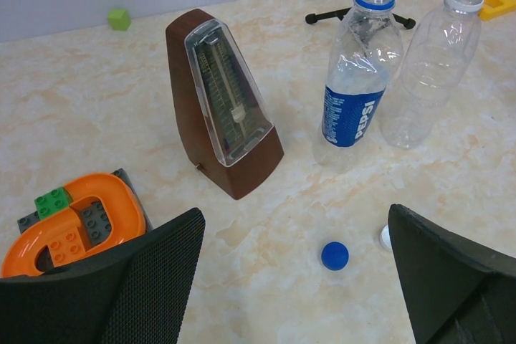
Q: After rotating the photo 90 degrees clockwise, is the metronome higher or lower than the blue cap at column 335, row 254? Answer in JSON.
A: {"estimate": "higher"}
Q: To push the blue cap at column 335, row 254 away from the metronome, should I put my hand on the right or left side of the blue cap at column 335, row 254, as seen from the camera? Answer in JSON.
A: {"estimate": "left"}
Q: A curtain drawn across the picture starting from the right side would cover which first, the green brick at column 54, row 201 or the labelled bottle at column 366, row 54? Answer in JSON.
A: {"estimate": "the labelled bottle"}
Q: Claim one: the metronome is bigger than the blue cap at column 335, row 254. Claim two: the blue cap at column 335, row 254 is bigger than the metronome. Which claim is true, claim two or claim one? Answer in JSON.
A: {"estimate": "claim one"}
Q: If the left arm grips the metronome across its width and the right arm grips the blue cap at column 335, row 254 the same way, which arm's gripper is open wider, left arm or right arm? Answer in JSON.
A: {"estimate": "left arm"}
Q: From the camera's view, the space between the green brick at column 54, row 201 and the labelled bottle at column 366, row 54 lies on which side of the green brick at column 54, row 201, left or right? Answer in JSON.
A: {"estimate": "right"}
